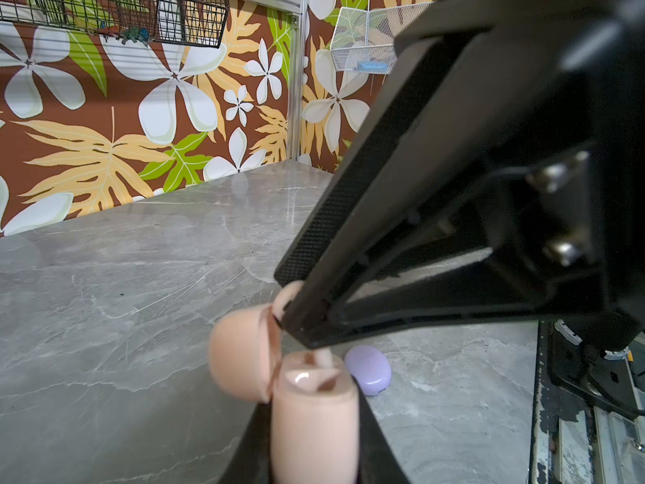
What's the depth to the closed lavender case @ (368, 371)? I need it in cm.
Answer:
28.0 centimetres
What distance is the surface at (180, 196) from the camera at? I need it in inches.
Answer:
23.3 inches
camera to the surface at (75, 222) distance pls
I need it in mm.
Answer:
466 millimetres
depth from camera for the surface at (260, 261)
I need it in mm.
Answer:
435 millimetres
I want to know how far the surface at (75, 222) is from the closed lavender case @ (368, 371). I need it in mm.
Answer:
547 millimetres
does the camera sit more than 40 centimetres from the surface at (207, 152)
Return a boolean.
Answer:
true
